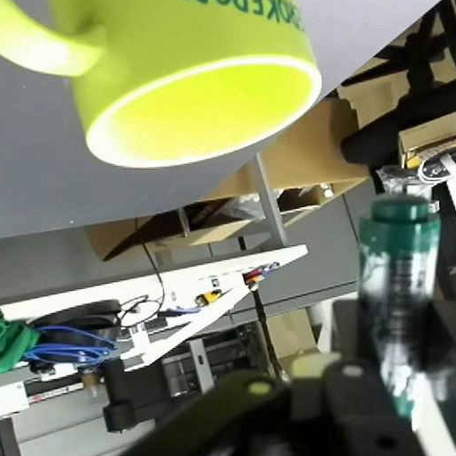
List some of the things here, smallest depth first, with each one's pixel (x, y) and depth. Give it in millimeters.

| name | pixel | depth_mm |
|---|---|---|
| blue cable | [93, 356] | 1505 |
| cardboard box | [305, 161] | 2145 |
| cardboard box | [293, 337] | 3245 |

